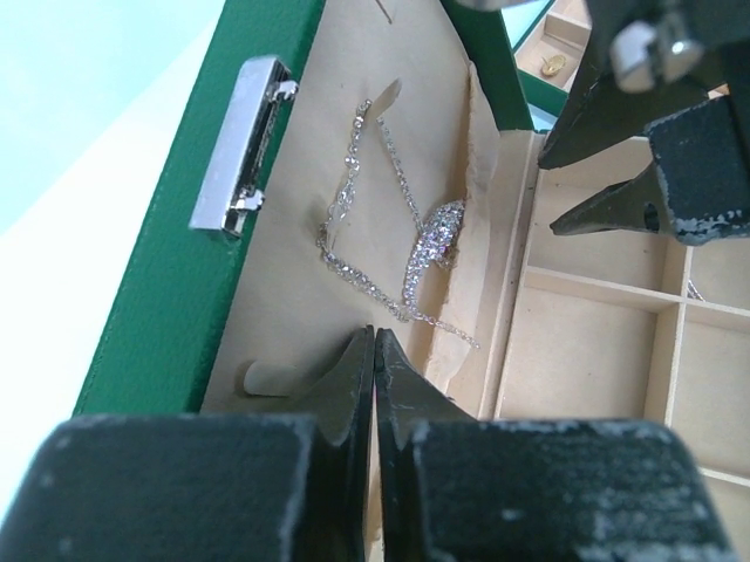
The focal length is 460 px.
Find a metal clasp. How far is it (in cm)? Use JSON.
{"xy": [240, 146], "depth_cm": 8.2}
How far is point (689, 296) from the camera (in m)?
0.238
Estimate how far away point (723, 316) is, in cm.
22.5
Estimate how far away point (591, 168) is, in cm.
23.4
